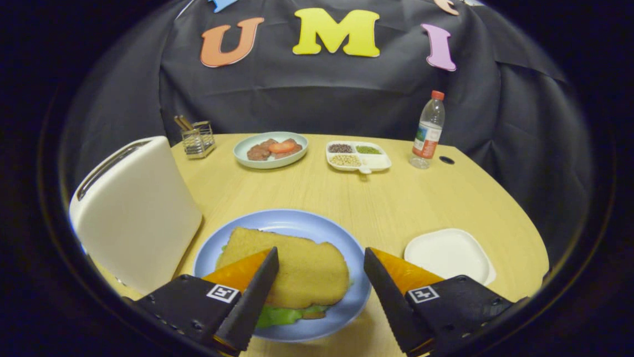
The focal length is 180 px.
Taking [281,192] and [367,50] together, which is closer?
[281,192]

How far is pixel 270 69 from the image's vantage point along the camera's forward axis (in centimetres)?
57.3

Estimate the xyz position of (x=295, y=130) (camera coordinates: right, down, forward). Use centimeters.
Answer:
(-9.4, -22.9, 72.0)

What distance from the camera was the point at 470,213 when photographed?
0.257 m

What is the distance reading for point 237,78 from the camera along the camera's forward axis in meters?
0.582

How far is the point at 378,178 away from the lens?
1.250 feet

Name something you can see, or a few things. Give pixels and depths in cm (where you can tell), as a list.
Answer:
- greens [279,315]
- toaster [135,214]
- white tray [450,254]: 18.4 cm
- divided dish [357,156]: 43.7 cm
- wire holder [197,138]
- blue plate [351,297]: 13.7 cm

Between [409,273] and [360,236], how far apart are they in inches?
6.12

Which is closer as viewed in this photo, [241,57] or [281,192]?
[281,192]

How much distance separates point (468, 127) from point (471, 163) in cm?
35.3

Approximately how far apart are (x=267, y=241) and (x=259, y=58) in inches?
30.01

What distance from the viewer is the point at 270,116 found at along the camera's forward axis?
0.684 m

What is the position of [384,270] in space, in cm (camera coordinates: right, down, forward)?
(4.5, 7.2, 9.9)

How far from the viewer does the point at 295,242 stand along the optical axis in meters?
0.174

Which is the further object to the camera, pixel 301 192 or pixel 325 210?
pixel 301 192

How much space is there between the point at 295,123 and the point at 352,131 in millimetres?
241

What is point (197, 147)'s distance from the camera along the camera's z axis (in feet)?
1.396

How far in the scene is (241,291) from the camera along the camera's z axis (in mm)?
74
